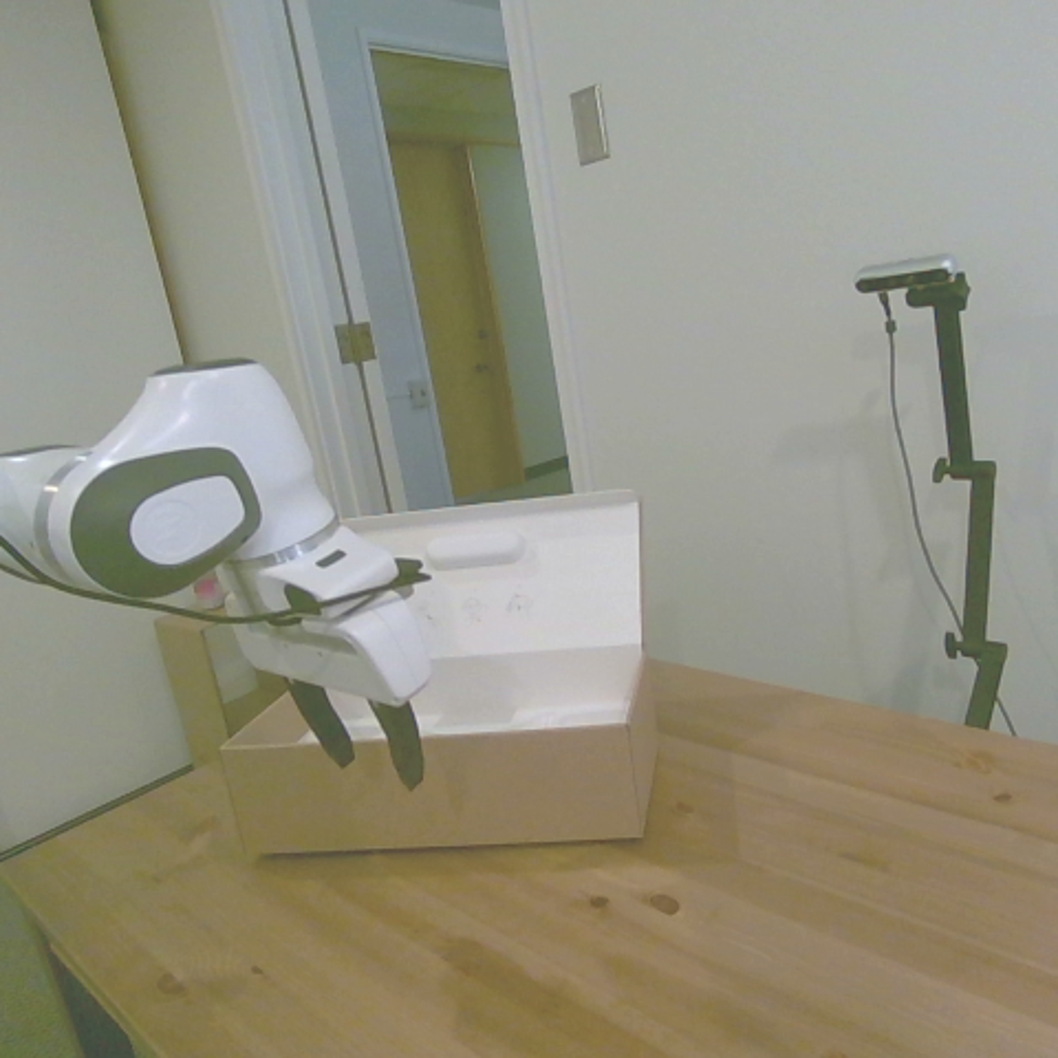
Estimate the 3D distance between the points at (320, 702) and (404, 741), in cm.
9.7
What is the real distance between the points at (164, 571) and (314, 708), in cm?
22.6
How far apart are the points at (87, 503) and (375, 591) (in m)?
0.180
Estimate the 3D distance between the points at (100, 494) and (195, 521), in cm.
5.2
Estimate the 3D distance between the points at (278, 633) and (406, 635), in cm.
13.1
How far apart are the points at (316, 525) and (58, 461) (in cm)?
15.7
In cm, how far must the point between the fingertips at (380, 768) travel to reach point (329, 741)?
4.9
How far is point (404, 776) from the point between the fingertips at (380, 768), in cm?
5.2
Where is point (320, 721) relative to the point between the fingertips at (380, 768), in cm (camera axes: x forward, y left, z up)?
0.0, 4.9, 3.8
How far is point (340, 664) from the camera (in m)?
0.633
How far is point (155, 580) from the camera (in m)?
0.520
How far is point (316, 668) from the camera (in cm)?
65.8
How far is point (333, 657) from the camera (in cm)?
63.5
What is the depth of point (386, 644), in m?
0.597
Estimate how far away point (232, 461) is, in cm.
54.9
